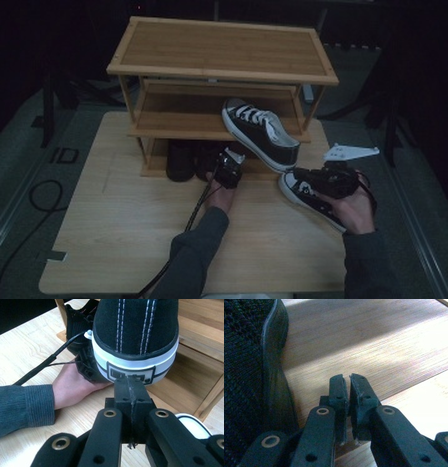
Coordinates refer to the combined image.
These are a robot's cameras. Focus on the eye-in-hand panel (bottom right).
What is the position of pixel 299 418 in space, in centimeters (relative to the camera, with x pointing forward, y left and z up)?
(9.7, 2.3, -2.3)

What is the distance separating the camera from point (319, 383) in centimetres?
12.2

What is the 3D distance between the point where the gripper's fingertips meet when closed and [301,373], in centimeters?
4.2

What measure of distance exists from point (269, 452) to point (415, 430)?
52 mm

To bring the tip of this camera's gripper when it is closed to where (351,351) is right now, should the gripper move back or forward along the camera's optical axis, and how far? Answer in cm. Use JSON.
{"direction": "forward", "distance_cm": 2.7}

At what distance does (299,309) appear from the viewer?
0.178m

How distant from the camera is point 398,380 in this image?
12.2cm

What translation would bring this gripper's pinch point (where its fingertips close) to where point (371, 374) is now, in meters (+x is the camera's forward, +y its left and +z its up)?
(0.012, -0.022, 0.014)

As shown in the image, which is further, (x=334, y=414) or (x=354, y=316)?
(x=354, y=316)

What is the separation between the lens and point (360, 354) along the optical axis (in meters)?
0.138

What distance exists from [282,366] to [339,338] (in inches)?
2.36

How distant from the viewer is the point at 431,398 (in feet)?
0.374

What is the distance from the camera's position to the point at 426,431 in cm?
10.1

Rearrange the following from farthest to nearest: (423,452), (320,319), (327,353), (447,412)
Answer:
(320,319)
(327,353)
(447,412)
(423,452)

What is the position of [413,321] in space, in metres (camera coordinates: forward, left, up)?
(0.160, -0.081, 0.064)

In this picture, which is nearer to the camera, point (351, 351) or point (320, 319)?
point (351, 351)

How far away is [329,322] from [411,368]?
9.5 cm

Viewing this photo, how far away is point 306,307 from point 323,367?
0.094 m

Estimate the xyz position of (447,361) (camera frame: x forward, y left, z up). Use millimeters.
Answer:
(131, -95, 18)

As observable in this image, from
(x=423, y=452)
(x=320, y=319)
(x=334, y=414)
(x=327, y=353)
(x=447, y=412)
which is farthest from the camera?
(x=320, y=319)

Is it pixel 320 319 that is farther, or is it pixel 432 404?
pixel 320 319

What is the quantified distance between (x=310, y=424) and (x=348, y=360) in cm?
8.6

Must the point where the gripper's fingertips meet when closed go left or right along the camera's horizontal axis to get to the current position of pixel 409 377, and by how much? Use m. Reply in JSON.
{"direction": "right", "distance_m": 0.052}

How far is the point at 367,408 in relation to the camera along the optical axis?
0.073m

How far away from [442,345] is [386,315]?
6.4cm

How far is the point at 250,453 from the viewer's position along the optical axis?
47mm

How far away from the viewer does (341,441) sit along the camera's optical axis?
0.258ft
